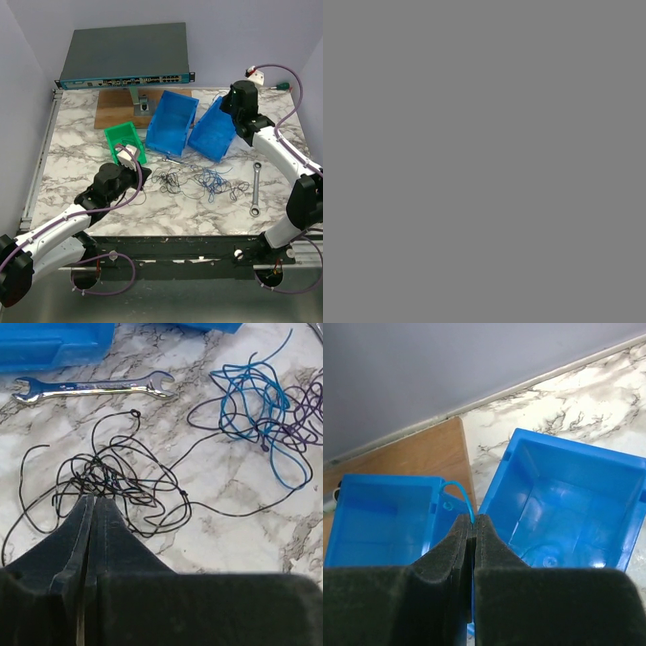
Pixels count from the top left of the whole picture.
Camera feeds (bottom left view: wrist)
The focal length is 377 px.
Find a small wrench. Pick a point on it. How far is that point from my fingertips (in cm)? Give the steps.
Where the fingertips would meet: pixel (97, 508), depth ≈ 14.9 cm
Small wrench: pixel (91, 387), depth ≈ 32.8 cm
Forward = object depth - fingertip depth = 32.8 - 14.9 = 17.9 cm
Right of the fingertips ≈ -1.3 cm
Down from the fingertips ≈ -8.3 cm
Distance = √(forward² + right² + down²) = √(17.9² + (-1.3)² + (-8.3)²) = 19.8 cm
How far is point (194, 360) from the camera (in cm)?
38.1
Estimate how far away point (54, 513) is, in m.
0.281
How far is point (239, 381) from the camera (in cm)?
38.7
